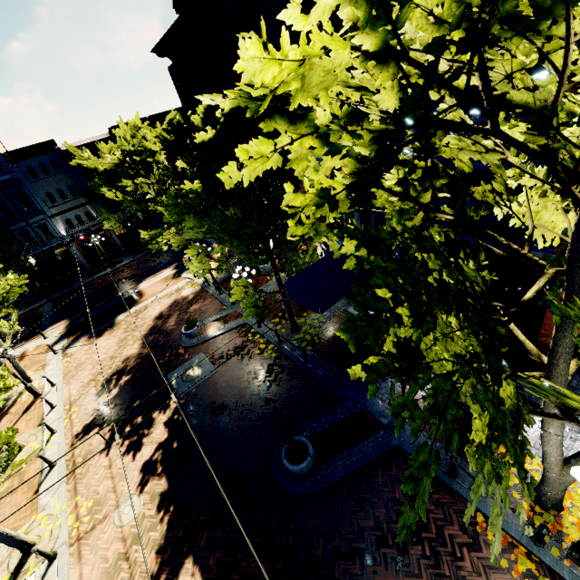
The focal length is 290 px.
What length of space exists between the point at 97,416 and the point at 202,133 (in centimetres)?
1360

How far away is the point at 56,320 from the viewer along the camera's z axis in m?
23.8

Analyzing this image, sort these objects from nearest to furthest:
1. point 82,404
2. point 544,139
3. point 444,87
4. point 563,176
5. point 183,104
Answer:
point 444,87 < point 544,139 < point 563,176 < point 82,404 < point 183,104

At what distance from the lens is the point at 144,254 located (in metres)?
31.3

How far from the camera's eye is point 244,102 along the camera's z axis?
215 cm

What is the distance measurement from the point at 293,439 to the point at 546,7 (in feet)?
34.3

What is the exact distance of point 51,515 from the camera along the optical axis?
10.3 m

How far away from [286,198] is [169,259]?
28240 mm

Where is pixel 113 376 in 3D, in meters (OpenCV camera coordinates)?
(-9.73, 4.78, 16.00)

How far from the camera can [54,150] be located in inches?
1105

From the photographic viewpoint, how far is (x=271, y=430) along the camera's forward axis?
11.0m

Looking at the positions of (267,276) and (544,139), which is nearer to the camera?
(544,139)

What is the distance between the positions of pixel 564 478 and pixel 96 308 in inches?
1102

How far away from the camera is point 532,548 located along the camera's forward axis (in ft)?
22.0

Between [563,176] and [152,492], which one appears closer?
[563,176]

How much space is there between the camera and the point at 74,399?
15312 mm

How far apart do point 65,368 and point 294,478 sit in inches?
647

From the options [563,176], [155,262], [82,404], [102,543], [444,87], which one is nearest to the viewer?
[444,87]

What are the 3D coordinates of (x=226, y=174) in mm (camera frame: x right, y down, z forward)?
(-622, -1124, 2822)

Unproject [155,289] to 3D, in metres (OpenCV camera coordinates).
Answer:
(-11.01, -0.04, 23.72)

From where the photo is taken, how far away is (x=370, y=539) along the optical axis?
25.3ft

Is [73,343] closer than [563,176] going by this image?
No

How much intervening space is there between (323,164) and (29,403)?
20780 millimetres
